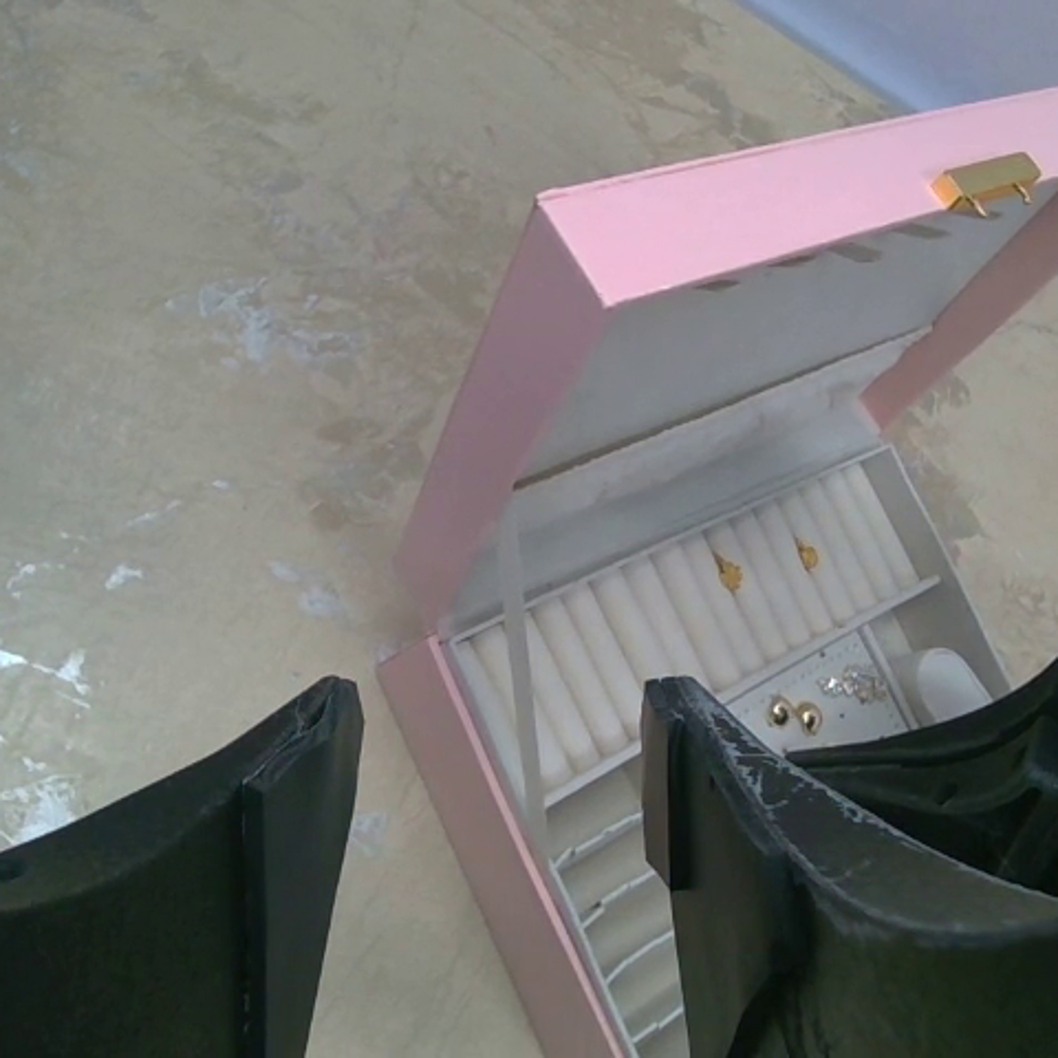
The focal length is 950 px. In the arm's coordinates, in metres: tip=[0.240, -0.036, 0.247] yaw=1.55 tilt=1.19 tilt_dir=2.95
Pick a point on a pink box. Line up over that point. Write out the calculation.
Pink box: at (668, 516)
Going straight down, the gripper lands at: (292, 792)
Offset right in the image ≈ 0.119 m
Offset up in the image ≈ 0.099 m
Image right, in the arm's axes = (cos(yaw), sin(yaw)) = (cos(1.55), sin(1.55)) = (0.021, 1.000)
Image up, in the arm's axes = (-sin(yaw), cos(yaw)) = (-1.000, 0.021)
Move = offset right * image right + offset up * image up = 0.119 * (0.021, 1.000) + 0.099 * (-1.000, 0.021) = (-0.097, 0.121) m
New position = tip + move = (0.240, -0.036) + (-0.097, 0.121) = (0.143, 0.085) m
Distance to move = sqrt((-0.097)^2 + 0.121^2) = 0.155 m
Lined up to begin with (within 0.02 m)? 0.155 >= 0.02, so no
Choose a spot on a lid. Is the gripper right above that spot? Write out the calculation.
Lid: at (739, 265)
Going straight down, the gripper lands at: (292, 792)
Offset right in the image ≈ 0.042 m
Offset up in the image ≈ 0.086 m
Image right, in the arm's axes = (cos(yaw), sin(yaw)) = (cos(1.55), sin(1.55)) = (0.021, 1.000)
Image up, in the arm's axes = (-sin(yaw), cos(yaw)) = (-1.000, 0.021)
Move = offset right * image right + offset up * image up = 0.042 * (0.021, 1.000) + 0.086 * (-1.000, 0.021) = (-0.085, 0.044) m
New position = tip + move = (0.240, -0.036) + (-0.085, 0.044) = (0.155, 0.008) m
Distance to move = sqrt((-0.085)^2 + 0.044^2) = 0.096 m
Lined up (within 0.02 m)? 0.096 >= 0.02, so no
